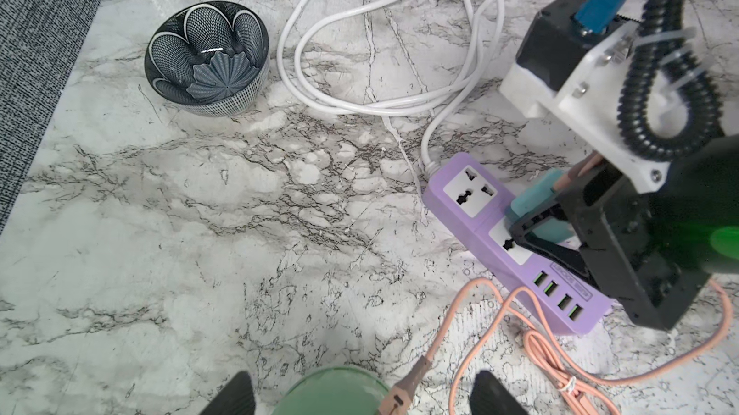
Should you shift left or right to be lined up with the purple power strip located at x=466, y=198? Right, no doubt.
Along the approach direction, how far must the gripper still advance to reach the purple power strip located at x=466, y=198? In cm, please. 17.0 cm along the approach axis.
